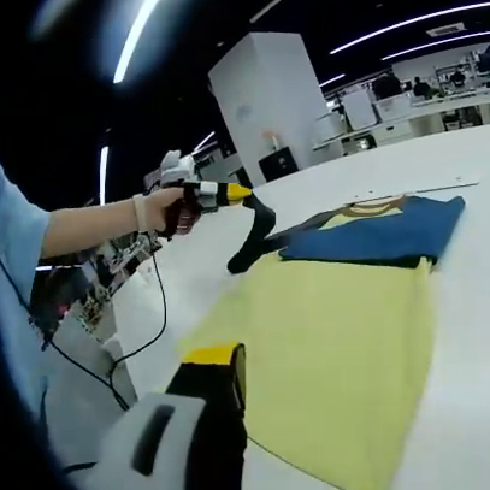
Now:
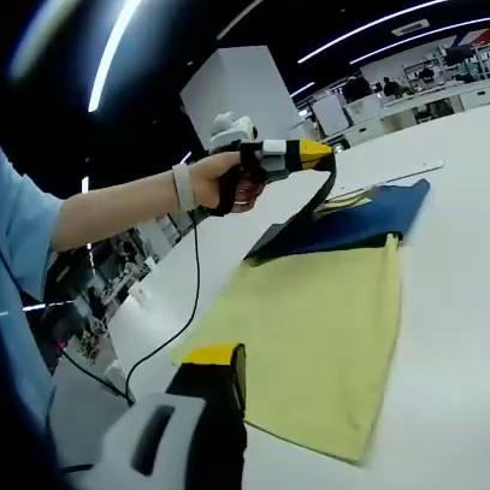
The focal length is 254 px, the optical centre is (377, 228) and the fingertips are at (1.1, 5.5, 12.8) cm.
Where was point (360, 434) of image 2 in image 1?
[383, 471]
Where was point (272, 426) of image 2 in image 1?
[283, 451]
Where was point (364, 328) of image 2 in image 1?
[392, 358]
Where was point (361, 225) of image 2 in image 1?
[391, 241]
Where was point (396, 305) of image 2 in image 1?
[428, 335]
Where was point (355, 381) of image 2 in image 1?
[381, 415]
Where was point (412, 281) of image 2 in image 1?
[445, 309]
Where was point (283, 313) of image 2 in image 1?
[300, 325]
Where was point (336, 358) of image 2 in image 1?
[360, 387]
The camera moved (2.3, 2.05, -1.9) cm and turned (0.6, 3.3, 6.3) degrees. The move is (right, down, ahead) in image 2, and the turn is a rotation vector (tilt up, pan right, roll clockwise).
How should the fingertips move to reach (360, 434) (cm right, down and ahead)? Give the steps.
Match in image 1: (383, 471)
Lens distortion: too large to triangulate
Estimated depth ≈ 12.1 cm
Right of the camera ≈ -1.1 cm
Down from the camera ≈ 12.9 cm
From the fingertips = (right, down, depth) - fingertips = (-1.1, 12.9, 12.1) - (1.1, 5.5, 12.8) = (-2.2, 7.4, -0.7) cm
Would the fingertips close on that exact spot? no
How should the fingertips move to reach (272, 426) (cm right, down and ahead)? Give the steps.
Match in image 1: (283, 451)
Lens distortion: too large to triangulate
Estimated depth ≈ 14.2 cm
Right of the camera ≈ -8.3 cm
Down from the camera ≈ 15.6 cm
From the fingertips = (right, down, depth) - fingertips = (-8.3, 15.6, 14.2) - (1.1, 5.5, 12.8) = (-9.4, 10.1, 1.4) cm
Would the fingertips close on that exact spot? no
